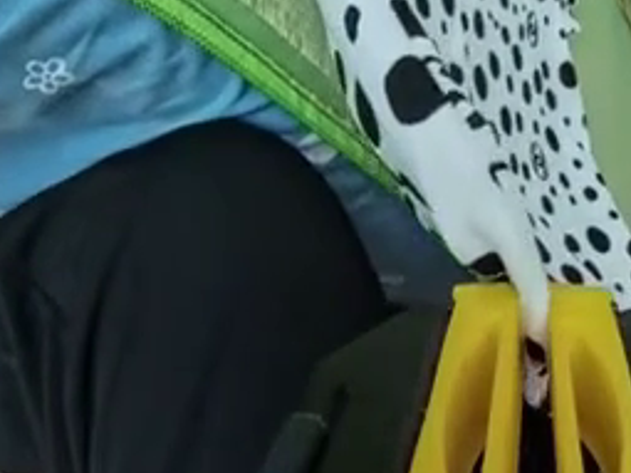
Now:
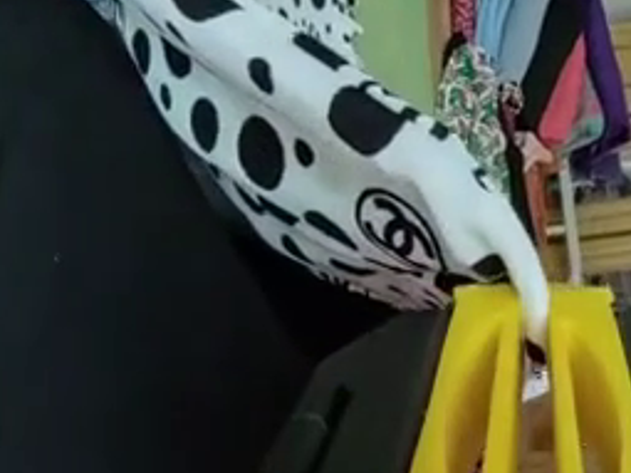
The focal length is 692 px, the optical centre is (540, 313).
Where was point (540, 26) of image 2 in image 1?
out of view
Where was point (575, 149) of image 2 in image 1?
out of view
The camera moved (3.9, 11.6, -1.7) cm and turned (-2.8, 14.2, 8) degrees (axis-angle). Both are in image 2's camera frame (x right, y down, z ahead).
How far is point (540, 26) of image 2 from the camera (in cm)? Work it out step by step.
Match in image 1: out of view, so can't triangulate
Depth by eye ~ 191.8 cm
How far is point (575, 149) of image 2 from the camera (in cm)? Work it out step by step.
Match in image 1: out of view, so can't triangulate
Depth by eye ~ 216.8 cm
